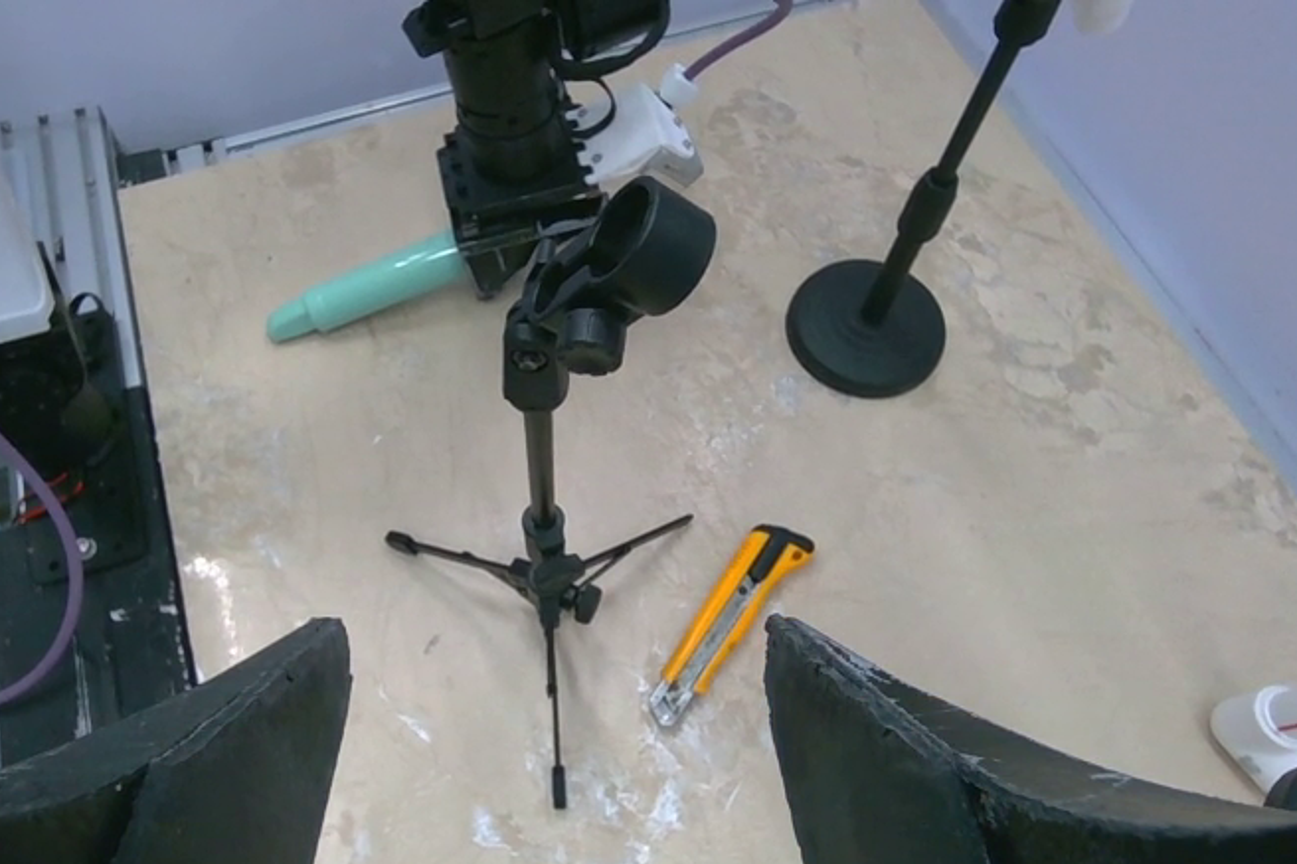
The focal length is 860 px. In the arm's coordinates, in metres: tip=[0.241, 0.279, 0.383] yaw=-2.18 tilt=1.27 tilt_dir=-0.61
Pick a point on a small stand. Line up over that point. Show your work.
Small stand: at (629, 265)
Going straight down, the gripper lands at: (565, 823)
Offset right in the picture ≈ 0.017 m
Offset up in the picture ≈ 0.093 m
Picture right, in the arm's axes = (cos(yaw), sin(yaw)) = (cos(-2.18), sin(-2.18)) = (-0.572, -0.820)
Picture up, in the arm's axes = (-sin(yaw), cos(yaw)) = (0.820, -0.572)
Move = offset right * picture right + offset up * picture up = 0.017 * (-0.572, -0.820) + 0.093 * (0.820, -0.572) = (0.067, -0.067) m
Goal = tip + move = (0.241, 0.279) + (0.067, -0.067) = (0.308, 0.212) m
Length of the move = sqrt(0.067^2 + (-0.067)^2) = 0.095 m
Lined up before moving (within 0.02 m)? 0.095 >= 0.02, so no
